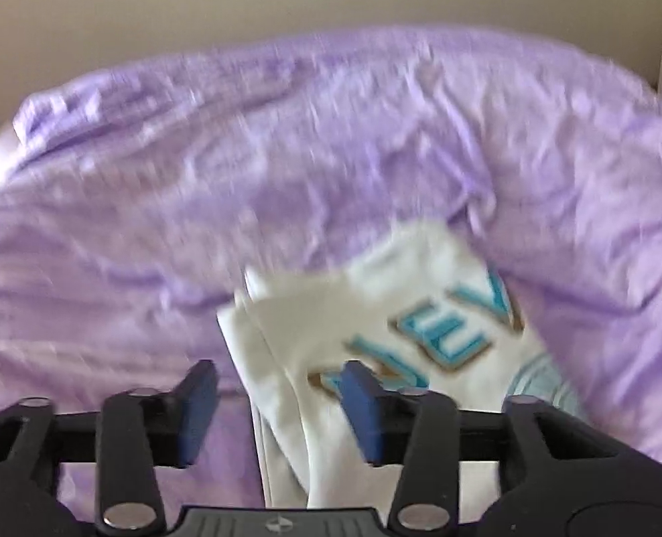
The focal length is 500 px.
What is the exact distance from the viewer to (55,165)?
651 mm

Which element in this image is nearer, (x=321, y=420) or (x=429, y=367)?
(x=321, y=420)

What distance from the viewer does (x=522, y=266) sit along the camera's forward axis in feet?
1.655

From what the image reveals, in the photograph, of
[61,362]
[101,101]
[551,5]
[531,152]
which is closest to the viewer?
[61,362]

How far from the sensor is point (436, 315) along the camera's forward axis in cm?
42.5

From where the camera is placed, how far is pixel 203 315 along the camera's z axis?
444 millimetres

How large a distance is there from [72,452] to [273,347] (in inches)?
11.86

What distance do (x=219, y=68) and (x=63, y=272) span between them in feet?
2.658

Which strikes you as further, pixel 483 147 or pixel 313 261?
pixel 483 147

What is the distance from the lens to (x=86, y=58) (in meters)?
1.700

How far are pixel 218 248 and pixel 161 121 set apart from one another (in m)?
0.400

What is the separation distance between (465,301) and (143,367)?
0.912ft

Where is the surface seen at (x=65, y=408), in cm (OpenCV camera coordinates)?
(-19.0, 10.4, 31.5)

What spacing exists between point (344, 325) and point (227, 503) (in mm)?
184

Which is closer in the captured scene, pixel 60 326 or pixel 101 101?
pixel 60 326

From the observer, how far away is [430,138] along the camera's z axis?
2.422 feet

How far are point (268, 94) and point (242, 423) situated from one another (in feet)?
2.530

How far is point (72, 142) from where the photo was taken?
76.0 centimetres

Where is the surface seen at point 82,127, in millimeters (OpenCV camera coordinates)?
(-442, -253, 788)

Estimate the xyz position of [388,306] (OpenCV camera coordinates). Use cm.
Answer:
(5.2, 3.4, 44.4)

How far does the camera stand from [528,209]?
0.613m

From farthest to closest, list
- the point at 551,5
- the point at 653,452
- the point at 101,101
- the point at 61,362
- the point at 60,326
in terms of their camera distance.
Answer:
the point at 551,5
the point at 101,101
the point at 60,326
the point at 61,362
the point at 653,452

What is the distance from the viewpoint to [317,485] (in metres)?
0.288
